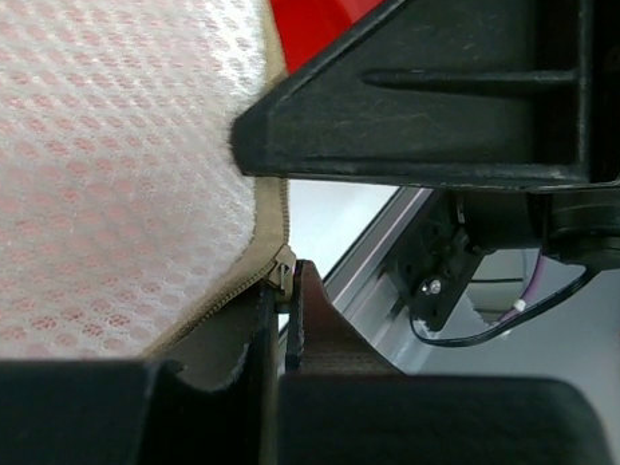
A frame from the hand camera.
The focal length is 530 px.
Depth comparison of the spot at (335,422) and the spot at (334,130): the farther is the spot at (334,130).
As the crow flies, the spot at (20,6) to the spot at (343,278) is 0.25 m.
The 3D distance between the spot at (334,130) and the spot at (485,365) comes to 0.35 m.
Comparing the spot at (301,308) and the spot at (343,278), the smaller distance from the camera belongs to the spot at (301,308).
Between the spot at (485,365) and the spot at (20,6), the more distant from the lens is the spot at (485,365).
